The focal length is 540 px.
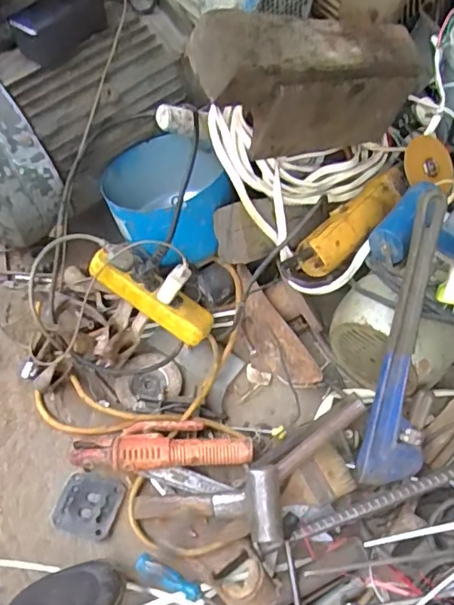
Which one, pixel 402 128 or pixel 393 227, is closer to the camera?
pixel 393 227

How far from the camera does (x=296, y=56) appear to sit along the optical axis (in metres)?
0.68

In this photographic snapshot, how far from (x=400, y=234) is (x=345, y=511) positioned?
37.1 centimetres

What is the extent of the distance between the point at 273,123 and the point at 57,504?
58.2cm

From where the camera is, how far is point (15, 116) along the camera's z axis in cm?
81.9

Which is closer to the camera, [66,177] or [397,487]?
[397,487]

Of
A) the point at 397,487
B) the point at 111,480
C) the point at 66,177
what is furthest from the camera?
the point at 66,177

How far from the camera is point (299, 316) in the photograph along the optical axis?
0.85 metres

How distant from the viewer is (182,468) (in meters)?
0.73

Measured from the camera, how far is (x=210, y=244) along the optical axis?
86.2 centimetres

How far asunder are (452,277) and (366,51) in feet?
1.07

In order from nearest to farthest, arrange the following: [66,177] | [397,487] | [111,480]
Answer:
1. [397,487]
2. [111,480]
3. [66,177]

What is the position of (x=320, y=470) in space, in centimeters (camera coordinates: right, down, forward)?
(12.4, 22.4, 69.1)

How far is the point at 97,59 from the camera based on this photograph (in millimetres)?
879

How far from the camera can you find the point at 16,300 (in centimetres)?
92.2

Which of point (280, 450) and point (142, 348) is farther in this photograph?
point (142, 348)

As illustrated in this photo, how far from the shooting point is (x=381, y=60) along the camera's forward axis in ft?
2.52

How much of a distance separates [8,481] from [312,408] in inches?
17.55

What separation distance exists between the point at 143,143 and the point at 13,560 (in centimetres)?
65.0

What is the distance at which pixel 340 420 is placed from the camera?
69.1 centimetres

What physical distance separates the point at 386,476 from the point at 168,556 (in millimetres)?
305

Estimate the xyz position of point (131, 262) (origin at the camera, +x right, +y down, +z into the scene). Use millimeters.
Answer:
(-135, -54, 802)

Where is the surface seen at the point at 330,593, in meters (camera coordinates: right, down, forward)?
(0.131, 0.369, 0.641)
